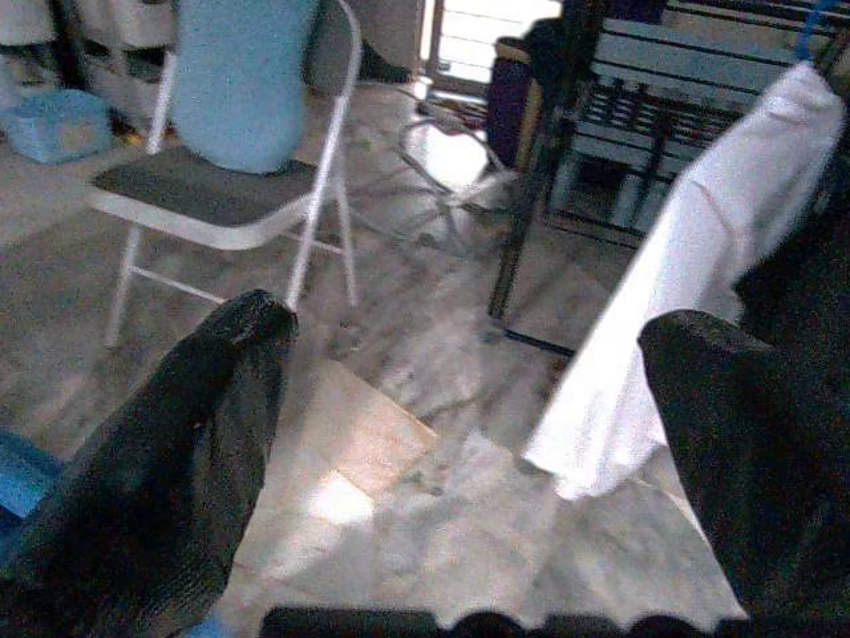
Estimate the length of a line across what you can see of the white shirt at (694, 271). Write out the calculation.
True size: about 70.5 cm
Edges: (559, 497), (815, 70)
Size in the image = sqrt((815 - 559)^2 + (497 - 70)^2) = 498 px
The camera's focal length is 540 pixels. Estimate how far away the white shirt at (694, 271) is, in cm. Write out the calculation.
Distance from the camera = focal length * true size / size in the image = 540 * 70.5 / 498 = 76.4 cm
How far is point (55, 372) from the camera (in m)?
1.075
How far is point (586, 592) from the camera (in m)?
0.862
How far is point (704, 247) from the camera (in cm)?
68.1
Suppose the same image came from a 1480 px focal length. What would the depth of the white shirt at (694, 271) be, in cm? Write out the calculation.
Distance from the camera = focal length * true size / size in the image = 1480 * 70.5 / 498 = 209.5 cm
